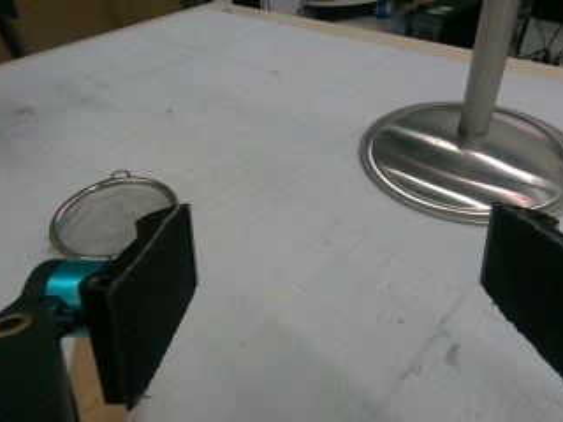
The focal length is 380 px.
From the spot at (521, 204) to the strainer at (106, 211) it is 25.2 centimetres.
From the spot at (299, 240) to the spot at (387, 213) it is 5.5 centimetres.
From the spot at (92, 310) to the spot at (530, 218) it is 8.8 centimetres.
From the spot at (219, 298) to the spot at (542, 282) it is 14.6 centimetres.
